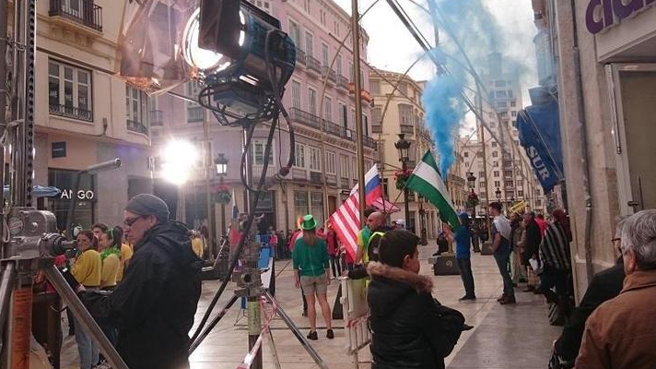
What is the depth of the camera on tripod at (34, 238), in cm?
224.6
